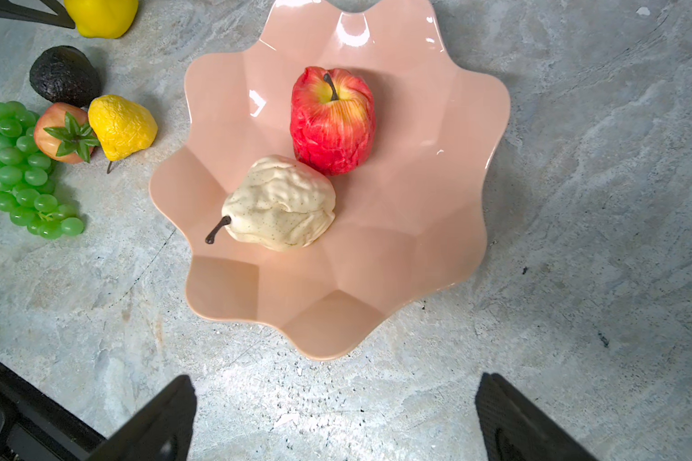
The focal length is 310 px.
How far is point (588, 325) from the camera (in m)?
0.206
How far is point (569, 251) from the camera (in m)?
0.217
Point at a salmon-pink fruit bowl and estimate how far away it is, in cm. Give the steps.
Location: (430, 207)
Opposite edges: (186, 282), (461, 68)
Span in pixels = √((461 - 186)² + (282 - 68)²) = 348 px
Actual span ≈ 23.6 cm
Distance = focal length · actual span / span in pixels = 310 · 23.6 / 348 = 21.0 cm
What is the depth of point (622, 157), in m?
0.221
